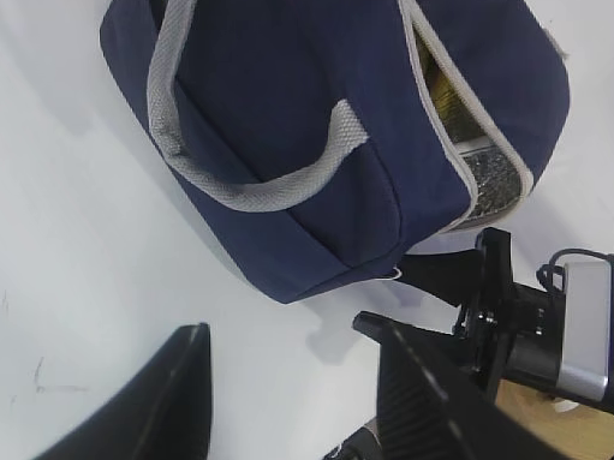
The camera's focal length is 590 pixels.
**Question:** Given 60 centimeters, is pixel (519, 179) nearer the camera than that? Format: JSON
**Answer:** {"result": true}

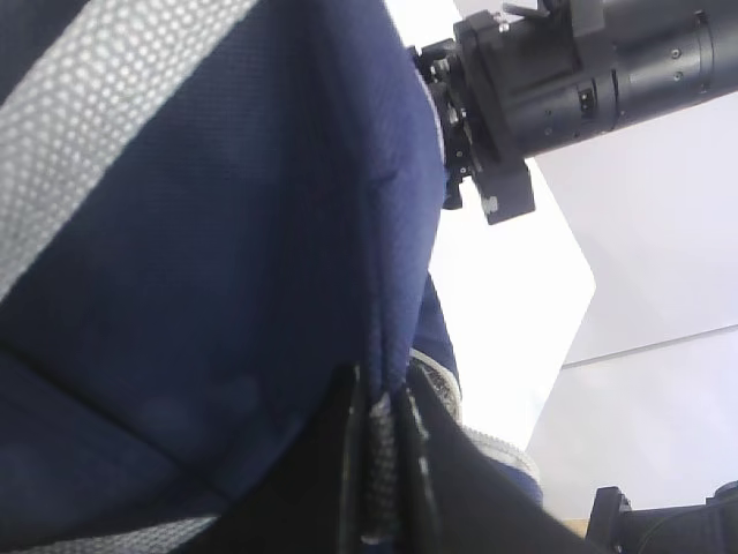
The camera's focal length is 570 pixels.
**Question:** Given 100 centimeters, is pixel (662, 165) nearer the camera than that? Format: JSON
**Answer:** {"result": true}

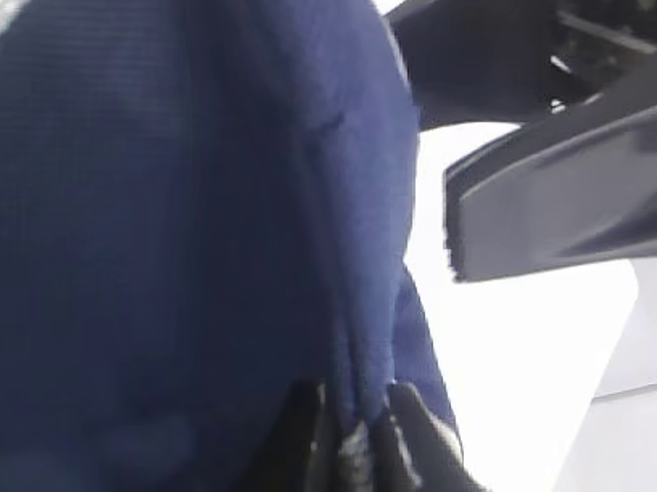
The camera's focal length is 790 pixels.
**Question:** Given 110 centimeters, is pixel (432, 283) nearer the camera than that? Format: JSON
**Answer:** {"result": true}

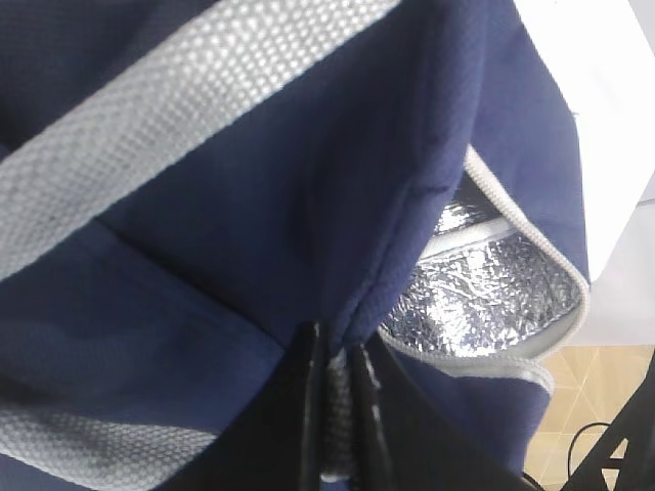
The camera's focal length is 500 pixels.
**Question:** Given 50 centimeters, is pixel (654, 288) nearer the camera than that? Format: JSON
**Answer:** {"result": false}

